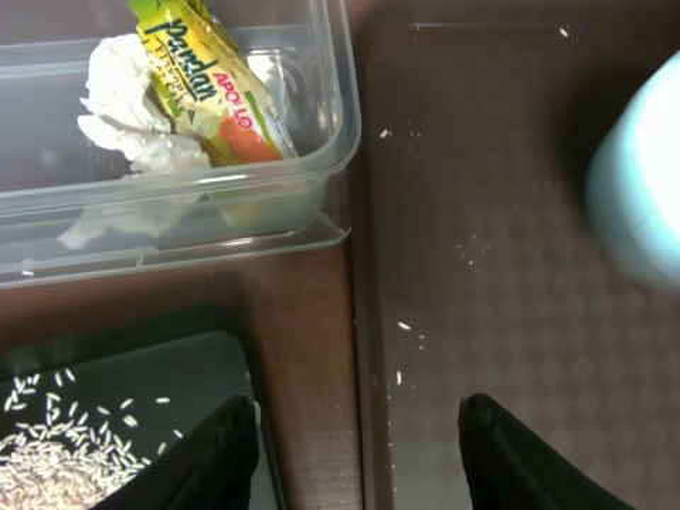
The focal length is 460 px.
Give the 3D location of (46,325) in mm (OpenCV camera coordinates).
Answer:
(-154, 37, 244)

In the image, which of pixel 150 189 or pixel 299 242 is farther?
pixel 299 242

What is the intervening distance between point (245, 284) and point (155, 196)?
0.101 m

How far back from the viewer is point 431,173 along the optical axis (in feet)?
0.883

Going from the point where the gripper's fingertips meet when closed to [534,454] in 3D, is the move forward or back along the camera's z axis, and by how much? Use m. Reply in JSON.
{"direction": "back", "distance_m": 0.027}

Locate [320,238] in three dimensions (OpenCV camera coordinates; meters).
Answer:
(-0.010, -0.009, 0.256)

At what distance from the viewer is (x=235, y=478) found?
0.086 m

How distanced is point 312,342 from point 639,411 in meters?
0.181

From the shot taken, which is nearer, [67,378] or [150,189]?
[150,189]

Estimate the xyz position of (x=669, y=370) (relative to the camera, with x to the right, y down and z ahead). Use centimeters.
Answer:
(18.3, 6.4, 24.7)

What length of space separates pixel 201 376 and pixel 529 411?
173mm

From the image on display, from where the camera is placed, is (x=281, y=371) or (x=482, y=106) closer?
(x=281, y=371)

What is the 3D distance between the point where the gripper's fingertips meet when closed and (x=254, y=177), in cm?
9.4

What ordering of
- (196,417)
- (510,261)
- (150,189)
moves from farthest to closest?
(510,261) > (196,417) > (150,189)

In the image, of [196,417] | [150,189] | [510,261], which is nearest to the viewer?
[150,189]

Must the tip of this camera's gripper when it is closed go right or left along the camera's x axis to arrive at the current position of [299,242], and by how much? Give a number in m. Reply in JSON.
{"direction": "left", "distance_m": 0.024}

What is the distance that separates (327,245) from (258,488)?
12.9cm

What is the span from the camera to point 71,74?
27.5 cm

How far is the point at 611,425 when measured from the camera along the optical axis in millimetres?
240

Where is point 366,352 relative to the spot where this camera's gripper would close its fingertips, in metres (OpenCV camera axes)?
(0.012, 0.018, 0.149)

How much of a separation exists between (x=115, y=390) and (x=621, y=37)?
0.373 meters

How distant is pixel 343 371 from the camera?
0.798ft

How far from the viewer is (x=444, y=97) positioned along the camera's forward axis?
0.923 ft

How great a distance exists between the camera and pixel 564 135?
279 millimetres

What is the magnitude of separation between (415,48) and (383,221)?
11.7cm

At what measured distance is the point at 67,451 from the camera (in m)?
0.228

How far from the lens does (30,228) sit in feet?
0.656
